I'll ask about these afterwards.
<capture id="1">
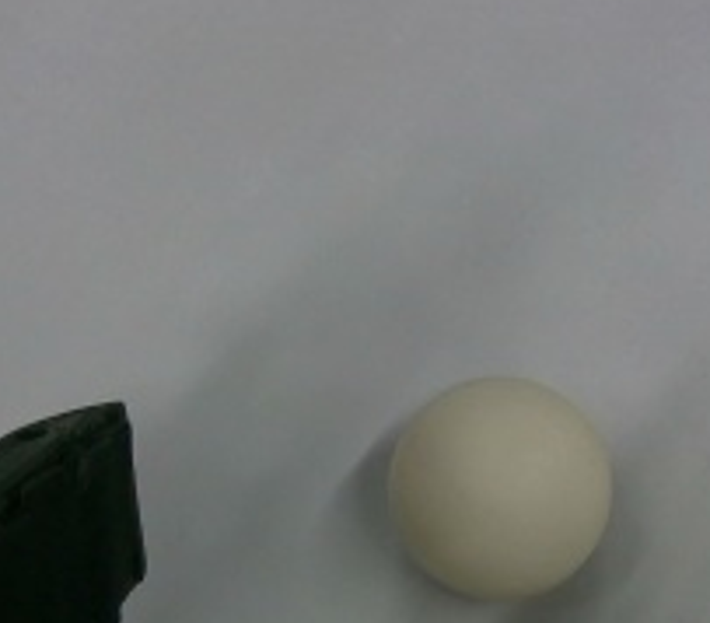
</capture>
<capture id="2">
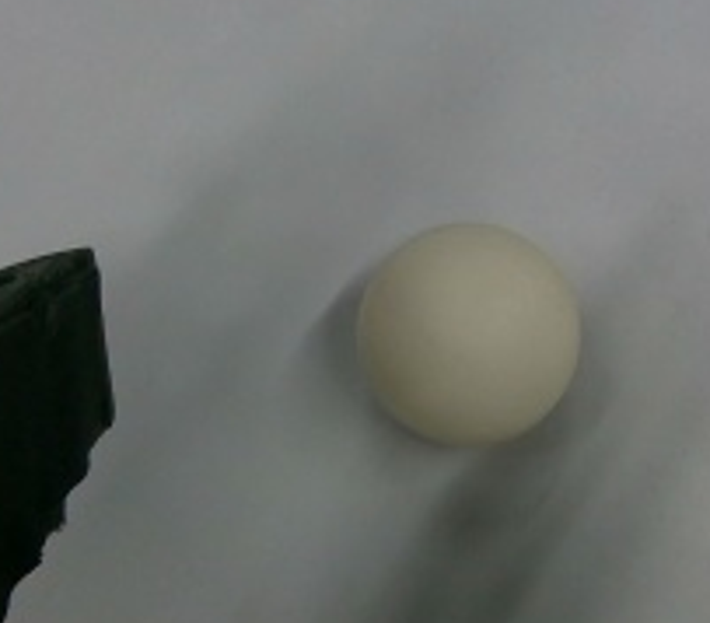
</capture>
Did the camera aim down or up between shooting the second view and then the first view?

up

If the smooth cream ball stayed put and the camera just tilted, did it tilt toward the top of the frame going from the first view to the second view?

no

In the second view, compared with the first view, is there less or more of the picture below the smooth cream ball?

more

